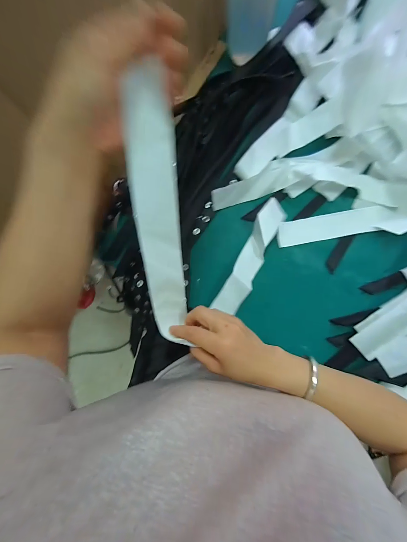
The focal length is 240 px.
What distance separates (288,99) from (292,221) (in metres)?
0.240

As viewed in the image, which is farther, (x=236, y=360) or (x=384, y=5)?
(x=384, y=5)

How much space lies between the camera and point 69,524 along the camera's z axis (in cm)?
14.5

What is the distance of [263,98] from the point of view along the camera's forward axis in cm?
46.3

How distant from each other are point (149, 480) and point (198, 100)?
0.566 meters

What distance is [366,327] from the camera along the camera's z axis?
0.383 m

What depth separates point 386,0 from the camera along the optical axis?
0.439 meters

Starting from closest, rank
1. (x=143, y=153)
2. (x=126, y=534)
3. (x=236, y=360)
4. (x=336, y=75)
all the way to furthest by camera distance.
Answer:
(x=126, y=534)
(x=143, y=153)
(x=236, y=360)
(x=336, y=75)

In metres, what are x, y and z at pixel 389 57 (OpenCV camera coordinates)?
(0.339, -0.387, 0.431)

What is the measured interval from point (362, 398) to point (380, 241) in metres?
0.266

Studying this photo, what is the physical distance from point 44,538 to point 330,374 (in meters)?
0.322

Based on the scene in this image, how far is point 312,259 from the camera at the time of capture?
42.7cm

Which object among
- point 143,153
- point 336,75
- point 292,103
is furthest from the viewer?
point 292,103

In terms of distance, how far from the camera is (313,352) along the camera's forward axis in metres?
0.403

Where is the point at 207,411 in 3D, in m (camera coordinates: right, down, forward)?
(0.003, 0.139, 0.235)

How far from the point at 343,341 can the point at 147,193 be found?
1.246 feet

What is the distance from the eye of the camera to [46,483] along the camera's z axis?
156mm

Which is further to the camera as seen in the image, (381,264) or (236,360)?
(381,264)

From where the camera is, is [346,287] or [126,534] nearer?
[126,534]

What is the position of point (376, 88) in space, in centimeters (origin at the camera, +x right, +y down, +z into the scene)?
(31.8, -33.6, 43.7)

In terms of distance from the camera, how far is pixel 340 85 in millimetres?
406

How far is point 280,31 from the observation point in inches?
18.02

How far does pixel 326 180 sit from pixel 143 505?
0.509 metres
